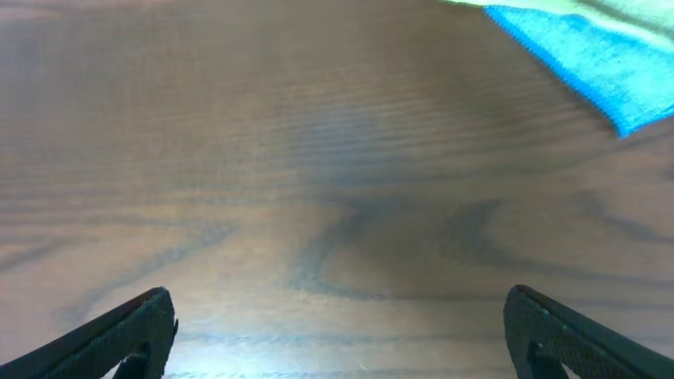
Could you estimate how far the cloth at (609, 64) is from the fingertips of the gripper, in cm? about 24.0 cm
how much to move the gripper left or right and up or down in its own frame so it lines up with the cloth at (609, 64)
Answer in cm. right by 17.4 cm, up by 5.3 cm
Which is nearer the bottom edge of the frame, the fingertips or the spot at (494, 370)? the spot at (494, 370)
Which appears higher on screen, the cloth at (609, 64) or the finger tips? the cloth at (609, 64)
